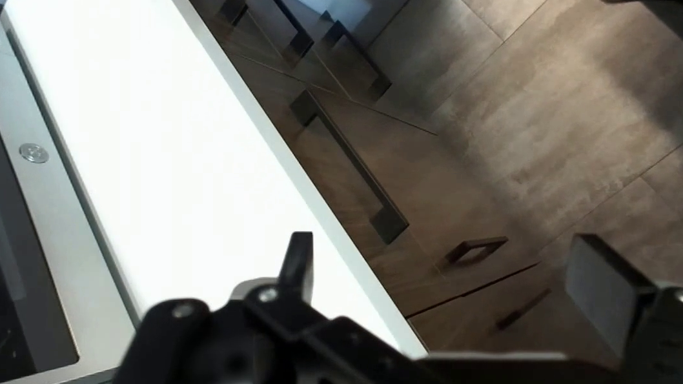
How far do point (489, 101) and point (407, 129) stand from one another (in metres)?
0.330

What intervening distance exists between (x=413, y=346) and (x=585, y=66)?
955 millimetres

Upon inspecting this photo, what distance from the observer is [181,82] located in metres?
0.538

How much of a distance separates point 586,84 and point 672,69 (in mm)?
166

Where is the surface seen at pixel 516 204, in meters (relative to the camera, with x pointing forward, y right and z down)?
(1.159, 0.431, 0.032)

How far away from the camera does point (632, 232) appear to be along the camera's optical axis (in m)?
1.027

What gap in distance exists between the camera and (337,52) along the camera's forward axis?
102.7 cm

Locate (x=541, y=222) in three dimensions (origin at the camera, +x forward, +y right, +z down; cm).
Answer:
(112.7, 48.1, 7.5)

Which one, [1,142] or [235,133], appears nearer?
[235,133]

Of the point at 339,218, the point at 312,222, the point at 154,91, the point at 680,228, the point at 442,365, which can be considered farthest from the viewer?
the point at 680,228

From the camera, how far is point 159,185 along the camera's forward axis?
0.548 metres

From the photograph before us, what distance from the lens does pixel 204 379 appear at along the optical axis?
0.113 m

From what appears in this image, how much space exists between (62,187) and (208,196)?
0.233m

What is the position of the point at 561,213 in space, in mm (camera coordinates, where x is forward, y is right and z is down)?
(1106, 518, 52)

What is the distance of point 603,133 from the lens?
41.91 inches

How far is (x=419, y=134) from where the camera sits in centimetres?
104.0

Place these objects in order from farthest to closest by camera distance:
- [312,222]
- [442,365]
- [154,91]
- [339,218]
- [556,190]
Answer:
1. [556,190]
2. [154,91]
3. [339,218]
4. [312,222]
5. [442,365]

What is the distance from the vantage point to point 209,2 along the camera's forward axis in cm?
66.9

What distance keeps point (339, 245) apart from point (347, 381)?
0.343 metres

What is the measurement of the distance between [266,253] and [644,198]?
3.025ft

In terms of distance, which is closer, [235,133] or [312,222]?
[312,222]

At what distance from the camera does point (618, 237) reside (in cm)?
104.2

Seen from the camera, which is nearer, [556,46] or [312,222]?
[312,222]
